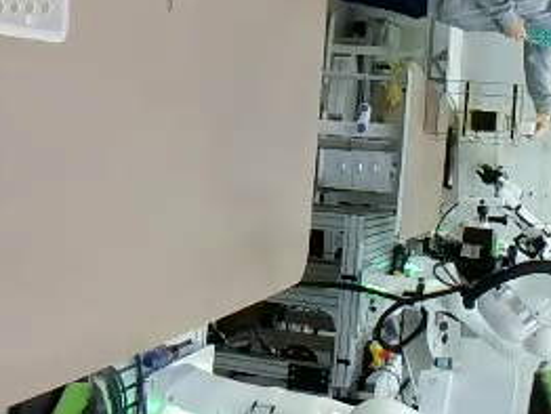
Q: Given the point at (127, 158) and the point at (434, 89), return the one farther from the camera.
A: The point at (434, 89).
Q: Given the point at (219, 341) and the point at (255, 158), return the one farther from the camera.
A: The point at (219, 341).
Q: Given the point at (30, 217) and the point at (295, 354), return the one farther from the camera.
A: The point at (295, 354).
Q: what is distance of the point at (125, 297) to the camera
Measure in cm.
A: 71.5cm.
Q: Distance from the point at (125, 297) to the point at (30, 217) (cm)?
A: 17.4cm.
